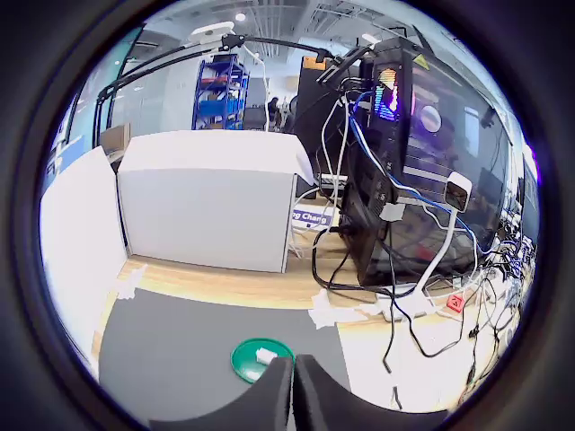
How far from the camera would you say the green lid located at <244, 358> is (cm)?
28.5 cm

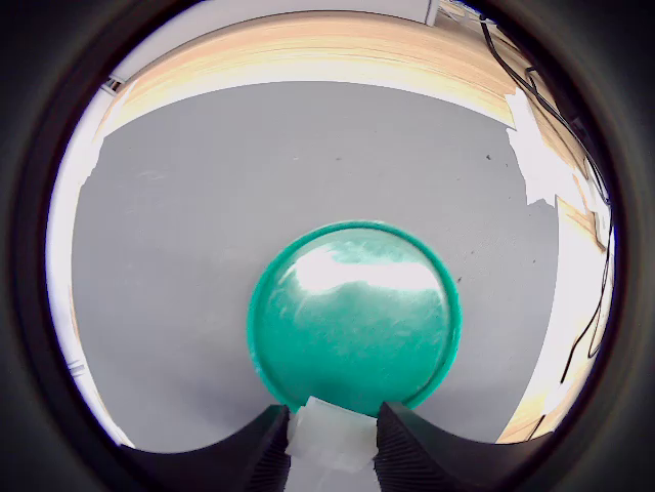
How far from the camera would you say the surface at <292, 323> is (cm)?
11.0 cm

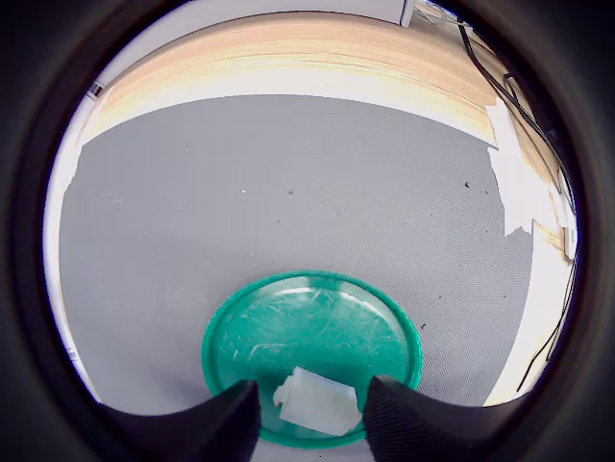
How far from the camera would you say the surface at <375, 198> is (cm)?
9.5 cm

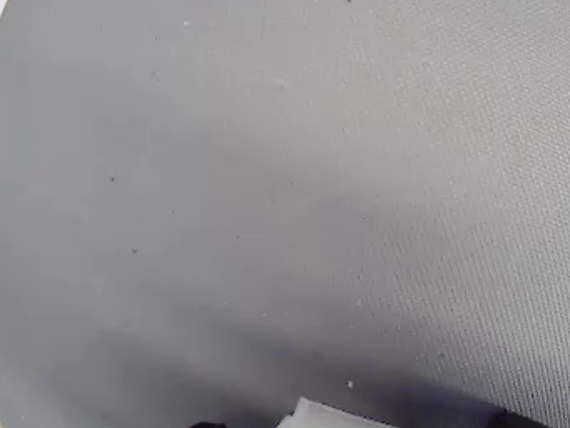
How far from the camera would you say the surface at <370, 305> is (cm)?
7.9 cm

